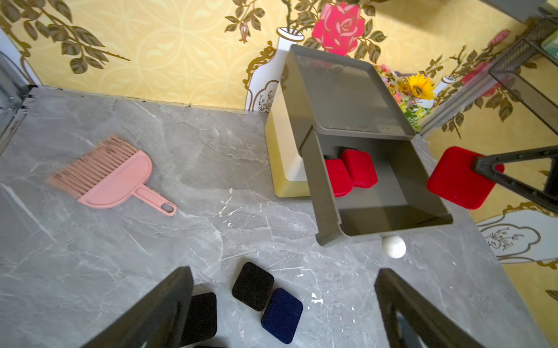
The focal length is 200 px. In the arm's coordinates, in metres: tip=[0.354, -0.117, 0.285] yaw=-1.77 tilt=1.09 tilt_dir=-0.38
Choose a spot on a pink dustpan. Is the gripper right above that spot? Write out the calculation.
Pink dustpan: at (111, 177)
Spot straight below the gripper: (227, 299)
Gap right in the image ≈ -0.228 m
Gap up in the image ≈ 0.172 m
Image right, in the arm's axes = (cos(yaw), sin(yaw)) = (cos(-1.77), sin(-1.77)) = (-0.198, -0.980)
Image up, in the arm's axes = (-sin(yaw), cos(yaw)) = (0.980, -0.198)
Move = gap right · image right + gap up · image up = -0.228 · (-0.198, -0.980) + 0.172 · (0.980, -0.198) = (0.214, 0.189) m
Target = tip + move = (0.354, -0.117) + (0.214, 0.189) = (0.568, 0.072) m
Length of the move = √(0.214² + 0.189²) = 0.286 m
Lined up (within 0.02 m)? 0.286 ≥ 0.02, so no
